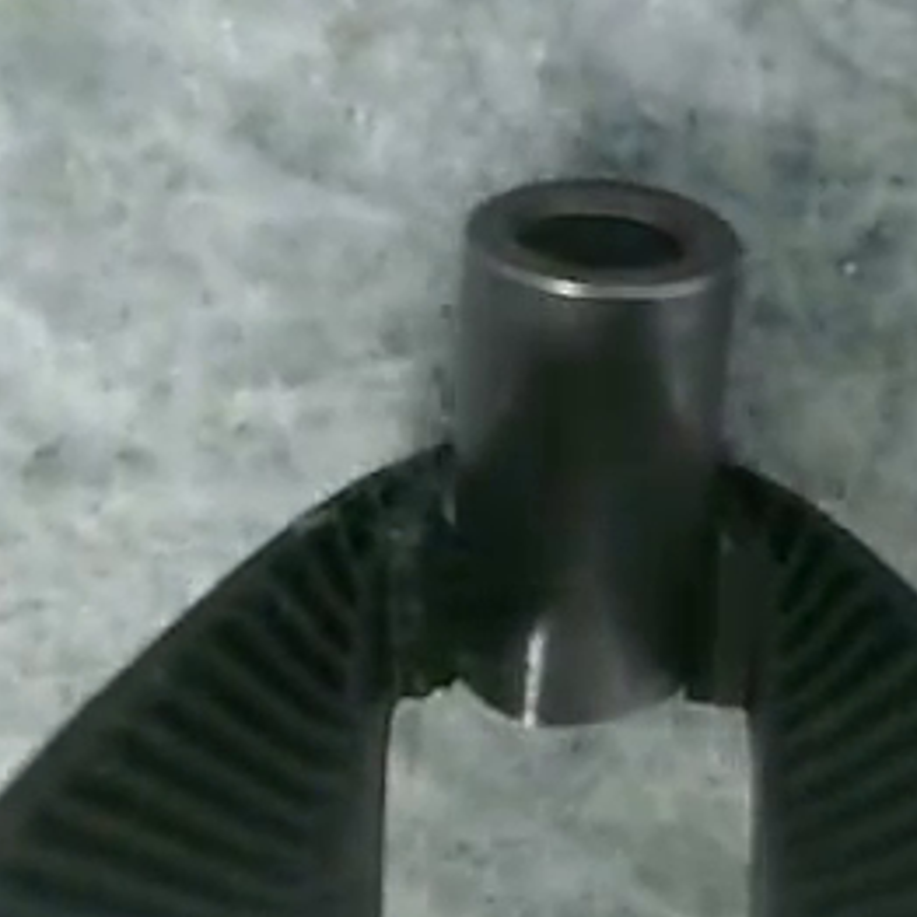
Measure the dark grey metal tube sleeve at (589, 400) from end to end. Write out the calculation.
Actual span ≈ 3.8 cm
Endpoints: (560, 721), (609, 185)
Apparent span = √((609 - 560)² + (721 - 185)²) = 538 px
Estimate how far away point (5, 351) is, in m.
0.120
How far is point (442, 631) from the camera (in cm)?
11.3
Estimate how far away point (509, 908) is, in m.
0.135
